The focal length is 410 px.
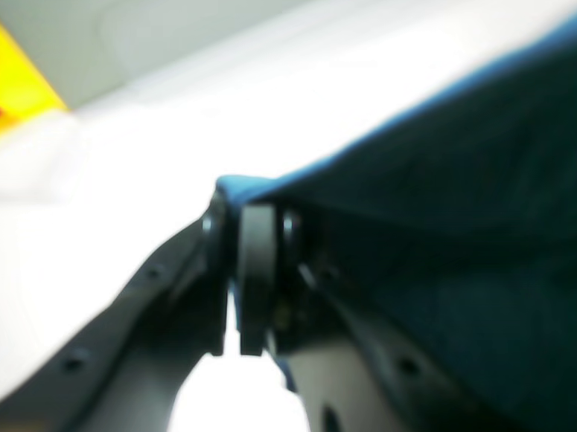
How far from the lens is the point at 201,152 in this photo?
1.637 ft

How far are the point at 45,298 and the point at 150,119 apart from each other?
0.28 metres

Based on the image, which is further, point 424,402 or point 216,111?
point 216,111

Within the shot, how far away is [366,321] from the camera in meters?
0.07

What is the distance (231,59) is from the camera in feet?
1.95

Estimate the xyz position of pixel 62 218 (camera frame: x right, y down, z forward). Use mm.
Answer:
(-288, 2, 485)

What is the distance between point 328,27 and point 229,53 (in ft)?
0.47

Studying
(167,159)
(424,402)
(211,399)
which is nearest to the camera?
(424,402)

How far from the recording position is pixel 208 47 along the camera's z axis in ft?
1.99

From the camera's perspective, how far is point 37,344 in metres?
0.39

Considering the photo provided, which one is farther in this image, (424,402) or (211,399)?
(211,399)

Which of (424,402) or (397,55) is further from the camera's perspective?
(397,55)

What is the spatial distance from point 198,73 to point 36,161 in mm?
271

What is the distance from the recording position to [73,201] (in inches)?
19.59

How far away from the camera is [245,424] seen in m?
0.32

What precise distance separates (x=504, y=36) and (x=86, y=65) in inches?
20.87

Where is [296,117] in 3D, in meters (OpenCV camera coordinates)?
(0.008, -0.119, 0.499)

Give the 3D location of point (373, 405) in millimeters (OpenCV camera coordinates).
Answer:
(13, 29, 63)

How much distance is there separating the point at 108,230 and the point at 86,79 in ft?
0.82

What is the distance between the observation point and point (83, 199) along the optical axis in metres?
0.50

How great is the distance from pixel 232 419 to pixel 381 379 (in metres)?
0.31

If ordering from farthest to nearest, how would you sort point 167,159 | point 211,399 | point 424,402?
point 167,159
point 211,399
point 424,402

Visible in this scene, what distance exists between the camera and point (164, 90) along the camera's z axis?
587mm
